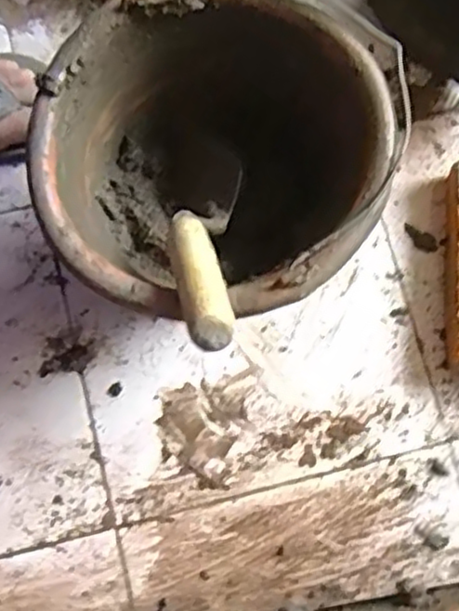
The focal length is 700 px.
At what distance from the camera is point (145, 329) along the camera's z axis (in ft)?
2.071

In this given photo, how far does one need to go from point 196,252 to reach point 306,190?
0.195 metres

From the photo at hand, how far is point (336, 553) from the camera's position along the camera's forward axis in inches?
23.59

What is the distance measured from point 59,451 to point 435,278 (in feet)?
1.226

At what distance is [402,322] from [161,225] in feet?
0.776

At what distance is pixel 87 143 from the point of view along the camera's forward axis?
55.2cm

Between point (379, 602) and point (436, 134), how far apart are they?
43.2 centimetres

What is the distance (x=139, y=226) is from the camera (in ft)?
1.919

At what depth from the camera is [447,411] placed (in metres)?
0.626

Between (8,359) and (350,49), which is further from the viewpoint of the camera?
(8,359)

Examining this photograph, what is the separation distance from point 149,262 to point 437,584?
14.46 inches

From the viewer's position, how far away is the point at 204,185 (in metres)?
0.648

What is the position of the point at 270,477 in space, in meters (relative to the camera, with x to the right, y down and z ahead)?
(0.036, 0.151, 0.610)

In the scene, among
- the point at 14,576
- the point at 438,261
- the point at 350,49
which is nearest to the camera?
the point at 350,49

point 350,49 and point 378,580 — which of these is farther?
point 378,580

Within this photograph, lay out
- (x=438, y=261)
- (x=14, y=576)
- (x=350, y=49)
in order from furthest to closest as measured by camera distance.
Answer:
(x=438, y=261) → (x=14, y=576) → (x=350, y=49)

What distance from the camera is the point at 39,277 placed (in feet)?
2.094

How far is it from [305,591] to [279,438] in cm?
12.9

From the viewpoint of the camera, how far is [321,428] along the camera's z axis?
2.033 ft

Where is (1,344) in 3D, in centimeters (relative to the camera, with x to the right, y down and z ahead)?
(-20.5, 3.6, 62.6)

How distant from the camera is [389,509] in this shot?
1.994ft

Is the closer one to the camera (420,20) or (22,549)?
(22,549)

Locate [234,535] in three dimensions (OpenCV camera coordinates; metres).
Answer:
(0.004, 0.198, 0.599)
